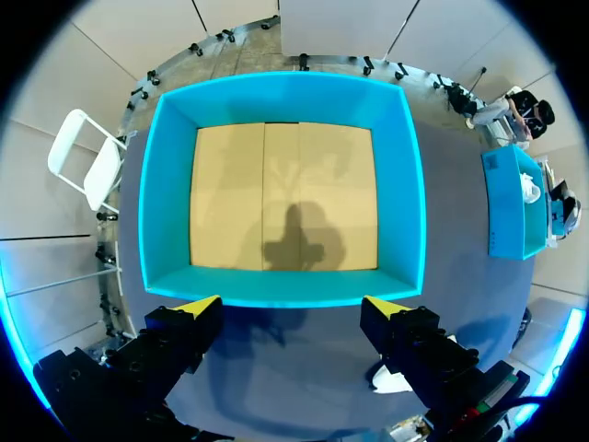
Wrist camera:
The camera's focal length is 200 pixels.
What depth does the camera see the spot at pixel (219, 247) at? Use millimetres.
338 mm.

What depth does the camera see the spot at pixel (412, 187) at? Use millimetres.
219 mm.

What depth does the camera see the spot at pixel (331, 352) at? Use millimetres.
344 mm.

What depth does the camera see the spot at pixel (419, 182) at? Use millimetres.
205 mm.

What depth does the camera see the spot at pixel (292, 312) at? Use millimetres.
343 mm.

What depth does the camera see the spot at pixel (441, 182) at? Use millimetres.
345 mm.

